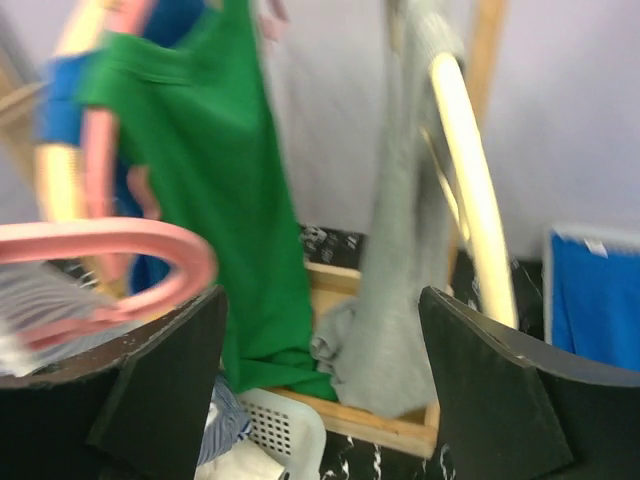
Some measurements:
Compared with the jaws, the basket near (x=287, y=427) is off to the left.
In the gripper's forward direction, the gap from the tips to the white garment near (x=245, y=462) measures twelve millimetres.
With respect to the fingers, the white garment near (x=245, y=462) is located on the left.
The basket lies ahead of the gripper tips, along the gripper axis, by forty-six millimetres.
